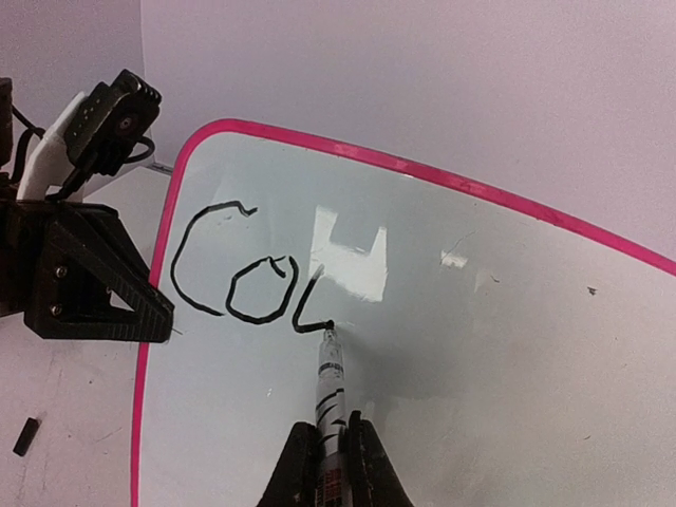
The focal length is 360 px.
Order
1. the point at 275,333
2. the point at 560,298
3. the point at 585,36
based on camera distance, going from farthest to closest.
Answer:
1. the point at 585,36
2. the point at 275,333
3. the point at 560,298

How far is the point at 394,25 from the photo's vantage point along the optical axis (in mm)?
388

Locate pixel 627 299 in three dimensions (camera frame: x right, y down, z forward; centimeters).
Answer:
(12.1, 1.8, 11.2)

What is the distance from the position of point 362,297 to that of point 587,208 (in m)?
0.42

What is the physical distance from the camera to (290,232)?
14.2 cm

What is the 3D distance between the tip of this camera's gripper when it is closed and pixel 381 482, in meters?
0.03

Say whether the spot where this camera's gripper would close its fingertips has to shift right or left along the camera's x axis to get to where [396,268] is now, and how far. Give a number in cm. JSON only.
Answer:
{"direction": "right", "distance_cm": 2.2}

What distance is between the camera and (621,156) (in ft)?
1.10

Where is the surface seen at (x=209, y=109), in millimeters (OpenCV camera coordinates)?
(-216, -262, 596)

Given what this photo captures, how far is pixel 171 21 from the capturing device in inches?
20.51

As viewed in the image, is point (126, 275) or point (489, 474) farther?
point (126, 275)

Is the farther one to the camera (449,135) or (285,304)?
(449,135)

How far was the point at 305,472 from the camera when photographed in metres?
0.07

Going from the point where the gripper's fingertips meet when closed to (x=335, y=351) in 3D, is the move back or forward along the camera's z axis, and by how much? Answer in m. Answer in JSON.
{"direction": "forward", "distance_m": 0.032}

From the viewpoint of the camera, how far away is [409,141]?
46.9 cm

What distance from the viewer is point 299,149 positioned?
0.14m

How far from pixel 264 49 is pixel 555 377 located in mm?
544

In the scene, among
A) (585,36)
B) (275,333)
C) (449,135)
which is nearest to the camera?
(275,333)

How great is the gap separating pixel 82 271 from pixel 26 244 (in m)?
0.03

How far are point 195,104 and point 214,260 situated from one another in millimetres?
570

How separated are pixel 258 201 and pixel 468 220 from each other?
0.08 meters

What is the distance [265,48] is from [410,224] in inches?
18.80

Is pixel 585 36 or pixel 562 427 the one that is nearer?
pixel 562 427

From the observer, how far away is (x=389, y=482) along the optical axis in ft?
0.21

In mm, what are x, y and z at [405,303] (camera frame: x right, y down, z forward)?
(28, 18, 133)

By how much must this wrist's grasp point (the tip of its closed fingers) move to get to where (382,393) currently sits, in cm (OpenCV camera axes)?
(1.9, 0.4, 4.2)

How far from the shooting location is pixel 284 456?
73 millimetres
